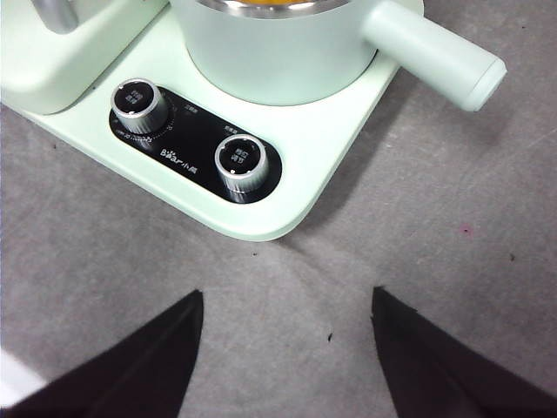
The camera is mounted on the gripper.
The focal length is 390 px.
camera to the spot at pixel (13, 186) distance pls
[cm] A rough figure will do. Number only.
33

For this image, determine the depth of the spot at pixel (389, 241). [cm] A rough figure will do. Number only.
30

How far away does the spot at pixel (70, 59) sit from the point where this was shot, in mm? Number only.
271

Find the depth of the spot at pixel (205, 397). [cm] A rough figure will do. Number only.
27

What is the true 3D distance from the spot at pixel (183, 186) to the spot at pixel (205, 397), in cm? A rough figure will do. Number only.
14

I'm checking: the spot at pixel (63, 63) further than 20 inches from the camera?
no

